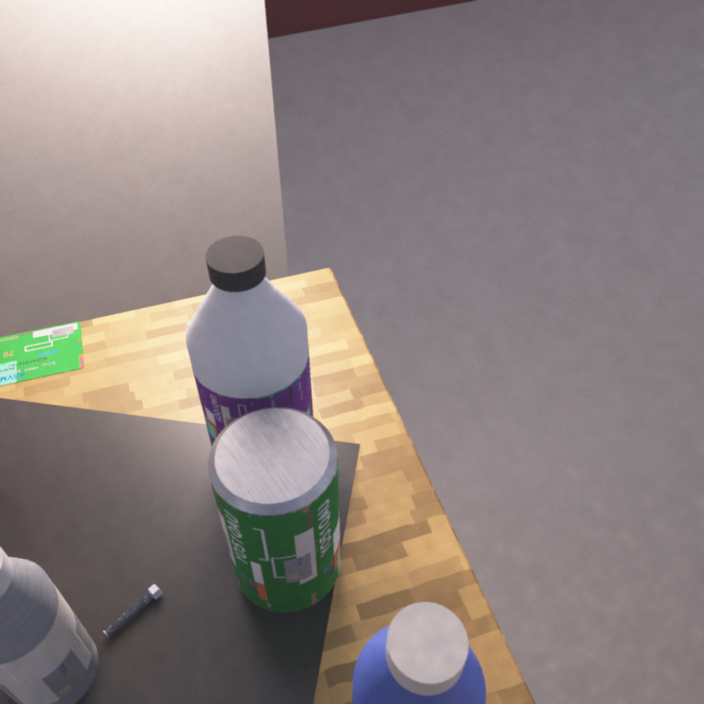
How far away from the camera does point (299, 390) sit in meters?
0.424

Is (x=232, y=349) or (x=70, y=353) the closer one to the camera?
(x=232, y=349)

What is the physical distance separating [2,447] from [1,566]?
0.726 ft

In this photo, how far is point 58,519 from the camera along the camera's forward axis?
0.477 m

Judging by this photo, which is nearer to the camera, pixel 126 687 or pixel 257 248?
pixel 257 248

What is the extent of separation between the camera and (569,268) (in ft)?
6.724

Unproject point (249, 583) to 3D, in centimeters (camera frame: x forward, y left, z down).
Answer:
(41.3, 5.9, 13.2)

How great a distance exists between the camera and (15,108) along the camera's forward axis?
2.301 ft

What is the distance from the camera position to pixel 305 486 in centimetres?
35.3

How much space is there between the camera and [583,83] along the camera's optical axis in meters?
2.781

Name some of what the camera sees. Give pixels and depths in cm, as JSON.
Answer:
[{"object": "bolt", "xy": [134, 609], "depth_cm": 43.0}]

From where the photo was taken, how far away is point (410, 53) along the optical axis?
116.22 inches

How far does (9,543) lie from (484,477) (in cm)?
123.5

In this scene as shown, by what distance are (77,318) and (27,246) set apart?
123mm

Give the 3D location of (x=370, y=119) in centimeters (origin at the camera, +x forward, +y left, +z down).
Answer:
(260.4, -6.7, -83.8)

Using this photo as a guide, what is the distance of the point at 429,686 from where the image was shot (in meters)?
0.260

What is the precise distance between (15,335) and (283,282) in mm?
225

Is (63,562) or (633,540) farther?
(633,540)
